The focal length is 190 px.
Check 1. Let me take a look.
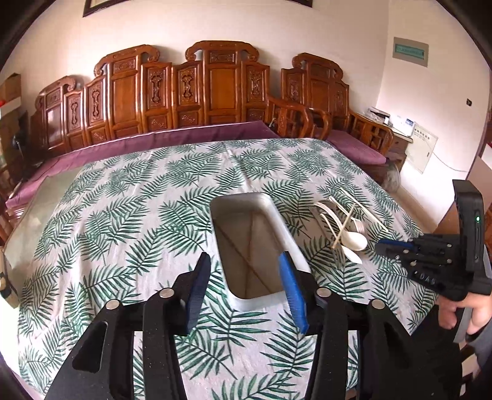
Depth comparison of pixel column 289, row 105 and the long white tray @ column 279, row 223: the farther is pixel column 289, row 105.
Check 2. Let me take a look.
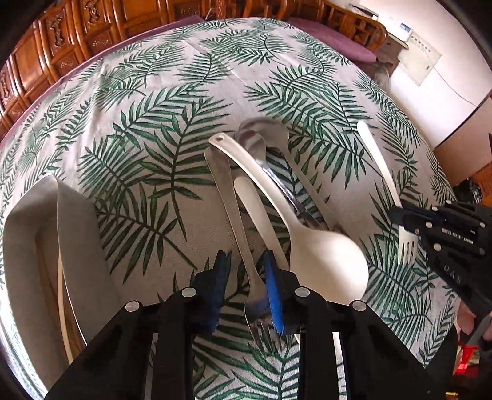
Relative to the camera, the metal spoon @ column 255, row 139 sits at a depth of 16 cm.
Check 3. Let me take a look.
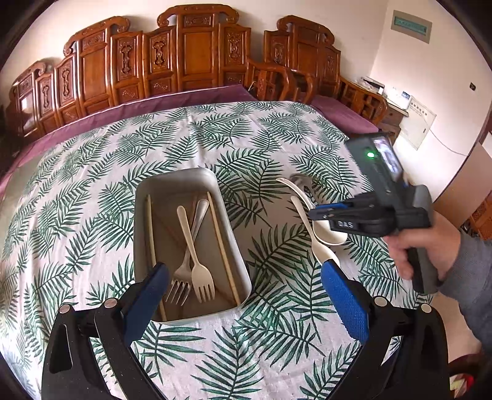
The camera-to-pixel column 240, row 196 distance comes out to 33 cm.
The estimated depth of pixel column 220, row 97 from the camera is 90 cm.
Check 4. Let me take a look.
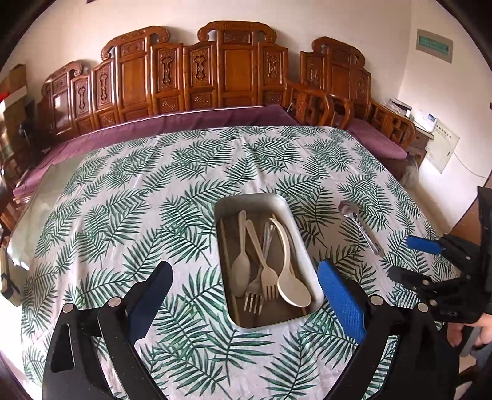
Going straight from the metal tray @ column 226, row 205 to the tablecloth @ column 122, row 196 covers 26 cm.
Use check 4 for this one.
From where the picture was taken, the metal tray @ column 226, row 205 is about 32 cm away.
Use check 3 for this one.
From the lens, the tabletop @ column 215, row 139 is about 44 cm away.
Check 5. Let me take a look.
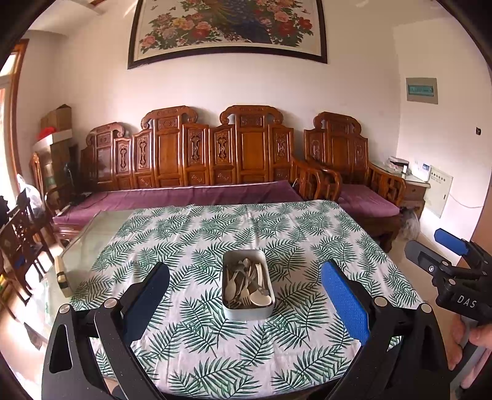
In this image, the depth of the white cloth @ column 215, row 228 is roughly 76 cm.
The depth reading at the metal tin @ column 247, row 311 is 38 cm.
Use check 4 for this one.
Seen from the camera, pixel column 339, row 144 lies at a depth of 61 cm.
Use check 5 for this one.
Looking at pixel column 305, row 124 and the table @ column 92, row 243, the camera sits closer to the table @ column 92, row 243.
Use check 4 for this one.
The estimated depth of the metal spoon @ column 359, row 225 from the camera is 35 cm.
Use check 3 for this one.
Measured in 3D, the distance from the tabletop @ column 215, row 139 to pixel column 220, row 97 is 64 cm.
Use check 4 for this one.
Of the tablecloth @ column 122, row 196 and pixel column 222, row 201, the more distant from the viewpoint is the tablecloth @ column 122, row 196.
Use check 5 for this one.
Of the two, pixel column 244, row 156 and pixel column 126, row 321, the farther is pixel column 244, row 156.
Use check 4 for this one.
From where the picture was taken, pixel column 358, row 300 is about 7 cm away.
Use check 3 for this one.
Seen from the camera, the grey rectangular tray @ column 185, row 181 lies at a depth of 29 cm.
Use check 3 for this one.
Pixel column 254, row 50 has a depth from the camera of 97 cm.
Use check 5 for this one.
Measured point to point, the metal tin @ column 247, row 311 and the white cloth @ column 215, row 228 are 43 cm apart.
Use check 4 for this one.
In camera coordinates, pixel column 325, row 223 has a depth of 36 cm.
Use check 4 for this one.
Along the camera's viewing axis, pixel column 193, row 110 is 107 cm out.
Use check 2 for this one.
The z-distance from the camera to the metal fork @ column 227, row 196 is 15 cm.
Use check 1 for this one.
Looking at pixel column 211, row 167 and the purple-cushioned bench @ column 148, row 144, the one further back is the purple-cushioned bench @ column 148, row 144.
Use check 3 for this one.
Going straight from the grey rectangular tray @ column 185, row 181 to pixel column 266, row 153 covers 21 cm.
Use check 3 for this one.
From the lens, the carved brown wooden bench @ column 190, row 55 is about 86 cm away.
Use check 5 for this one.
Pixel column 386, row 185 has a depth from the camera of 129 cm.
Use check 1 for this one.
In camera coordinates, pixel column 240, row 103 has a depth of 120 cm.
